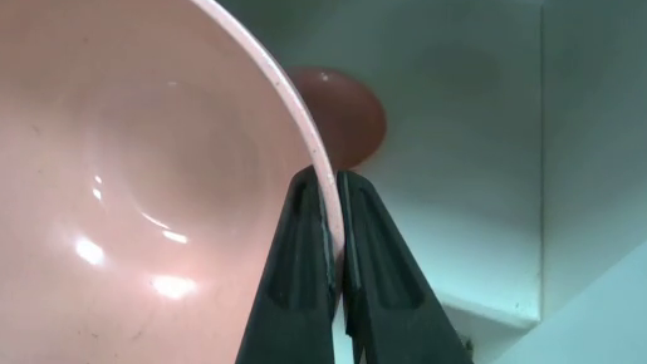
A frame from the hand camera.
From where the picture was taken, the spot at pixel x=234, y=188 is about 15.0 cm away.
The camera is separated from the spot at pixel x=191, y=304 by 15.5 cm.
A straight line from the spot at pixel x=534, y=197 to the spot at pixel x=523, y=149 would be 5.9 cm long.
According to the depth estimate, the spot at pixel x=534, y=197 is 37.5 cm from the camera.
